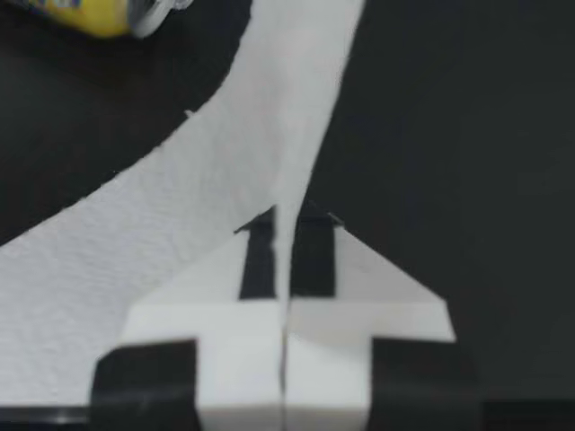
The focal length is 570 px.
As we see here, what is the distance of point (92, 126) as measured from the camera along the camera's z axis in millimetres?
255

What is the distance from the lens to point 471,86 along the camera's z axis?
27.4 cm

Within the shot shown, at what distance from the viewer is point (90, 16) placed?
0.232 metres

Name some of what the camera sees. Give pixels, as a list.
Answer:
- sheet [180,233]

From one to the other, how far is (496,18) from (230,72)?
138 mm

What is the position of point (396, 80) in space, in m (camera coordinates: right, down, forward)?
(0.053, -0.069, 0.273)

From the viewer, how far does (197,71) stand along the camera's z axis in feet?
0.880

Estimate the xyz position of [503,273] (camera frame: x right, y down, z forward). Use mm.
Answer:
(93, 21, 243)

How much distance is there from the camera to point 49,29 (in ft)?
0.889

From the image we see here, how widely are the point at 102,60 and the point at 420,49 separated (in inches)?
5.98

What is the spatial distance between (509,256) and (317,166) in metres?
0.092

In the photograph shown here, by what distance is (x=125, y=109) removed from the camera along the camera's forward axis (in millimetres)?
259

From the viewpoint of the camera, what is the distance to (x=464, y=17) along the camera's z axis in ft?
0.944

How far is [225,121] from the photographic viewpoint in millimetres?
249

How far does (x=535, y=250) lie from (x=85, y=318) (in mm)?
185
